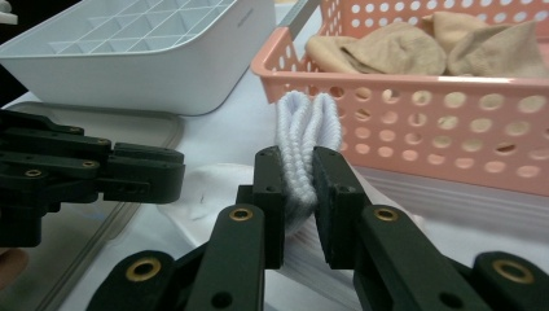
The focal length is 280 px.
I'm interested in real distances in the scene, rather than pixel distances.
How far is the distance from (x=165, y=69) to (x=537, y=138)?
265 millimetres

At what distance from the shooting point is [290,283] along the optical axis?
0.17 metres

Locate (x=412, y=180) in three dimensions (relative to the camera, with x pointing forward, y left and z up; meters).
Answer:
(0.193, -0.096, -0.017)

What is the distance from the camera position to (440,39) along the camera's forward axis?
0.26 m

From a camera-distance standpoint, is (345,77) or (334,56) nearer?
(345,77)

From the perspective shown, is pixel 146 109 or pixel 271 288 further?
pixel 146 109

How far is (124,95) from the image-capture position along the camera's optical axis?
30.2 cm

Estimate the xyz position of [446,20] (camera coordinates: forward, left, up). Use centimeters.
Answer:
(26.0, -16.1, 12.7)

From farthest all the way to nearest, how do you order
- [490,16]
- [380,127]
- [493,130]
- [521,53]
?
1. [490,16]
2. [521,53]
3. [380,127]
4. [493,130]

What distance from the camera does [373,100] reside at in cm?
15.8

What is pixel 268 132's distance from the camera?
25.8 centimetres

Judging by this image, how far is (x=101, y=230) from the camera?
217mm

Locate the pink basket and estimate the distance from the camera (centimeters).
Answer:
(439, 122), 15.4 centimeters

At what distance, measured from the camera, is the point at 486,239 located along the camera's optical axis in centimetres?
15.8

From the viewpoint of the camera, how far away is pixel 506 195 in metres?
0.17

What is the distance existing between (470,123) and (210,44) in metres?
0.21

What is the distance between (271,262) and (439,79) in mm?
116

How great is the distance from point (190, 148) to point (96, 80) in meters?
0.14
